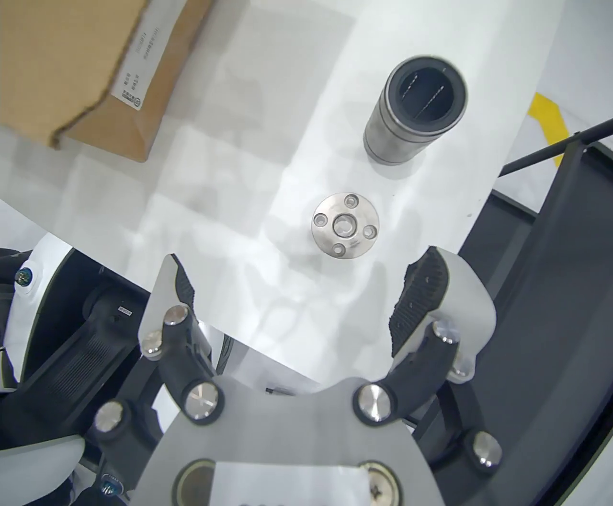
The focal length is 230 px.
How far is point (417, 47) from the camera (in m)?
0.193
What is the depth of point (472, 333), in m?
0.076
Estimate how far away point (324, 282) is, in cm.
21.6
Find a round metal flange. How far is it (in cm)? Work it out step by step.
Location: (346, 222)
Endpoints: (311, 225), (379, 225)
Size in the image = 379 − 311 = 68 px
Real size ≈ 6.1 cm
Depth = focal length × real size / size in the image = 230 × 6.1 / 68 = 20.6 cm
